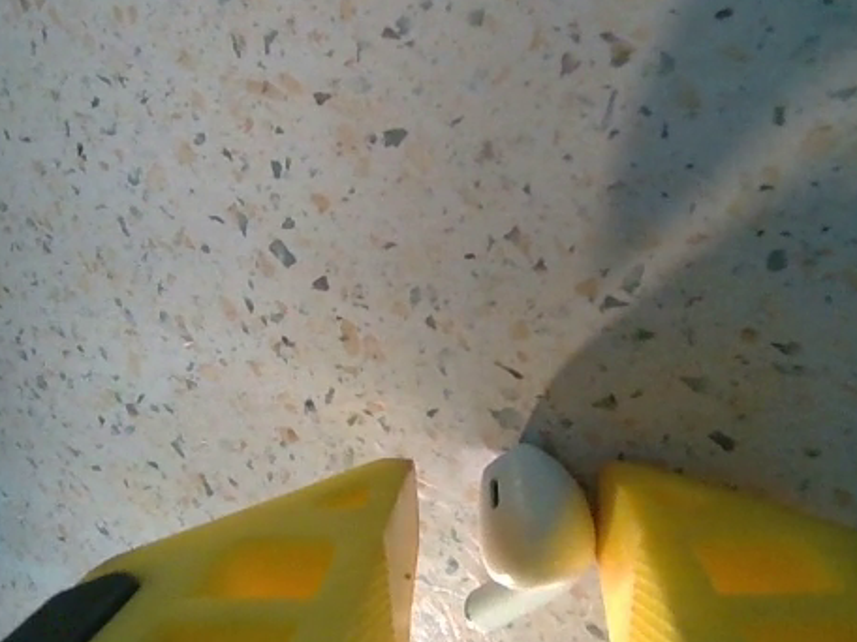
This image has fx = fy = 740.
Determine whether the white earbud located at 534,520 is narrower than 3 cm.
yes
camera to the white earbud located at 534,520 distance pls
Answer in centimetres. Roughly is fine. Answer in a sentence.
I'd say 9 cm.
